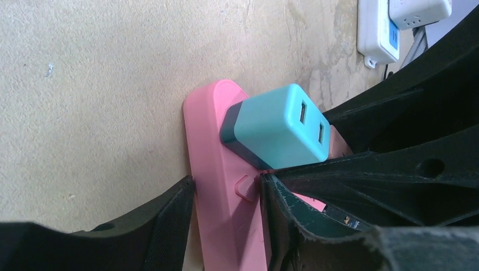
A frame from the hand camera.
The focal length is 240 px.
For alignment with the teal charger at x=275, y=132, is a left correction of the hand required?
no
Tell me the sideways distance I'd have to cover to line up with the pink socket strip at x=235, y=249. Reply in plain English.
Maybe 0.003 m right.
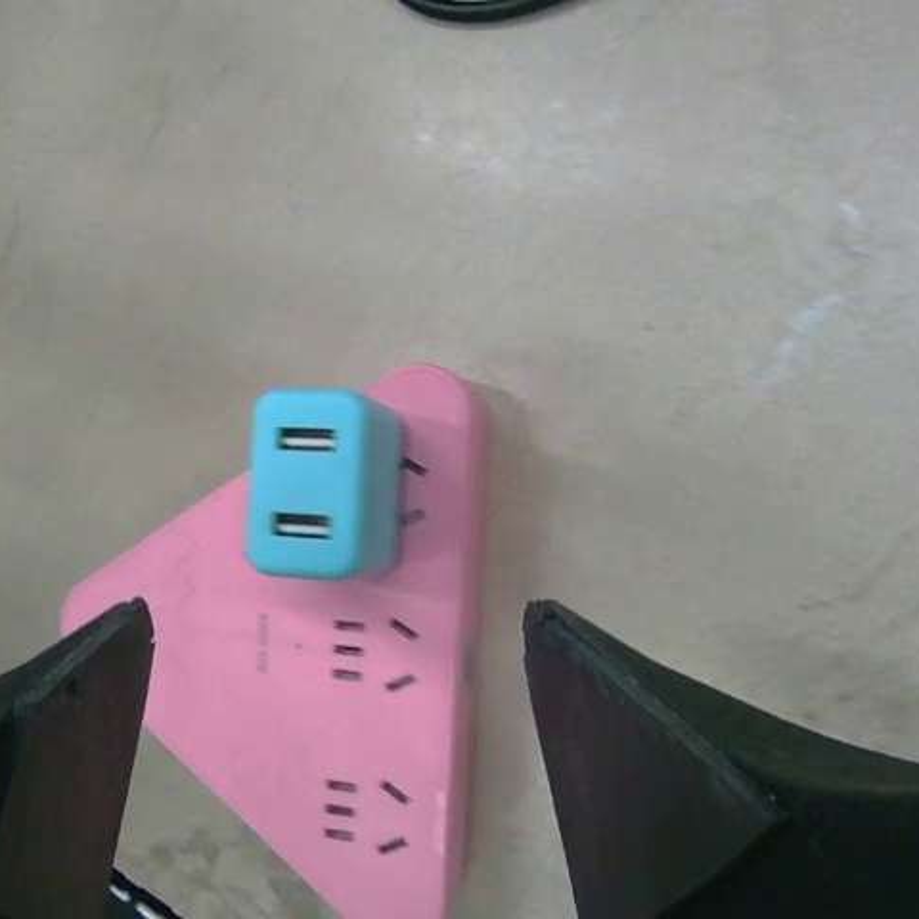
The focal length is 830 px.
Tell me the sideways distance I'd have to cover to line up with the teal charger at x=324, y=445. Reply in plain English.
Maybe 0.003 m left.
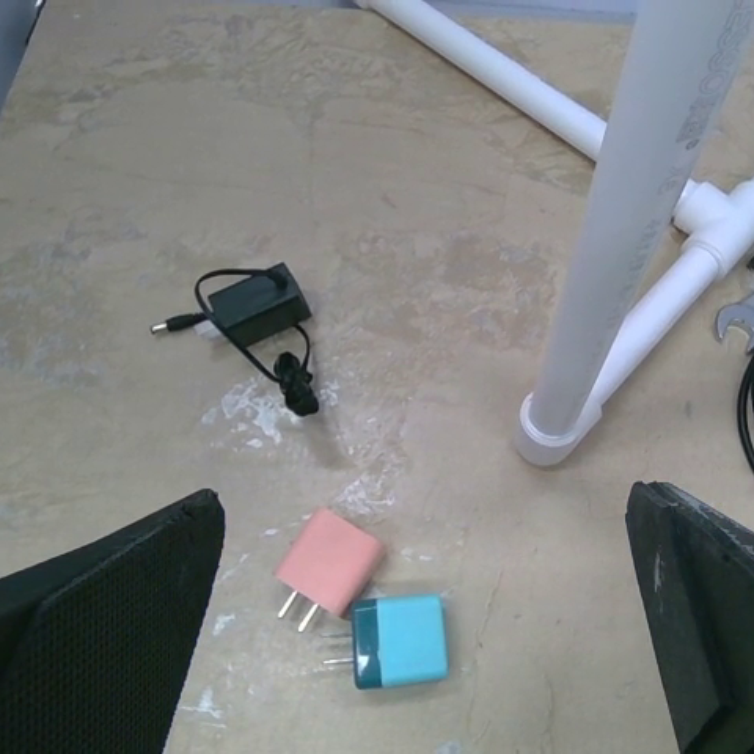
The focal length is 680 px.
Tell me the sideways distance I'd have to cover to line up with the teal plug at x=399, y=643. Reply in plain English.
Maybe 0.027 m left.
